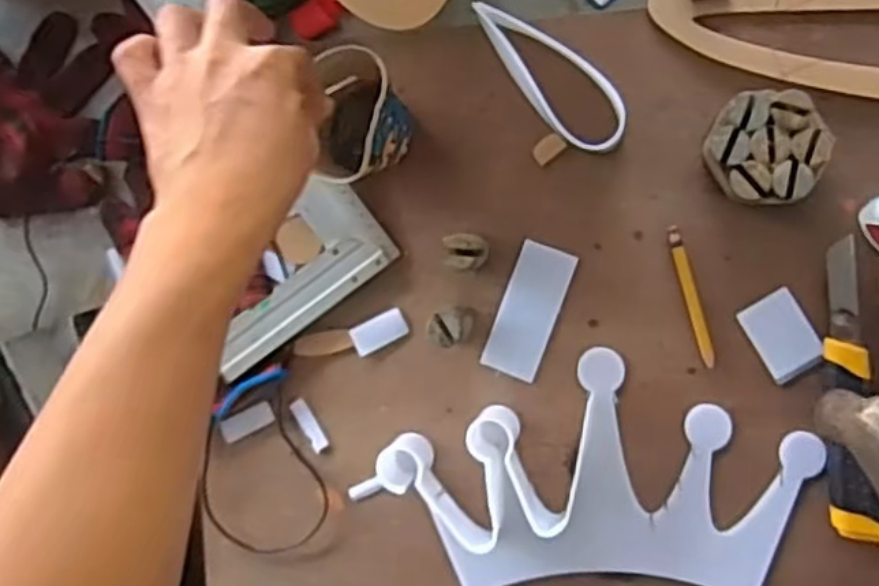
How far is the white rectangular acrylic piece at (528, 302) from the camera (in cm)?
61.3
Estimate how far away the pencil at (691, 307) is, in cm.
59.8
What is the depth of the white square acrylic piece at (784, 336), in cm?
59.1
